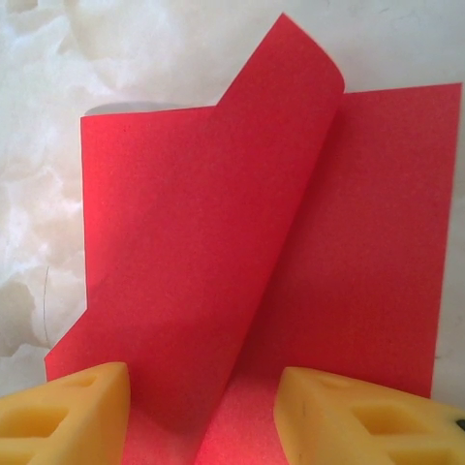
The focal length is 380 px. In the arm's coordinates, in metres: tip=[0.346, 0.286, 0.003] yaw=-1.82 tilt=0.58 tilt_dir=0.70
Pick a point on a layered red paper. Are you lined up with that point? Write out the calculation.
Layered red paper: pixel (267, 225)
Where the gripper would land: (211, 380)
Offset right in the picture ≈ 0.014 m
Offset up in the picture ≈ 0.040 m
Picture right, in the arm's axes = (cos(yaw), sin(yaw)) = (cos(-1.82), sin(-1.82)) = (-0.247, -0.969)
Picture up, in the arm's axes = (-sin(yaw), cos(yaw)) = (0.969, -0.247)
Move = offset right × picture right + offset up × picture up = 0.014 × (-0.247, -0.969) + 0.040 × (0.969, -0.247) = (0.035, -0.023) m
Target = tip + move = (0.346, 0.286) + (0.035, -0.023) = (0.381, 0.263) m
Length of the move = √(0.035² + (-0.023)²) = 0.042 m
Lined up (within 0.02 m)? 0.042 ≥ 0.02, so no
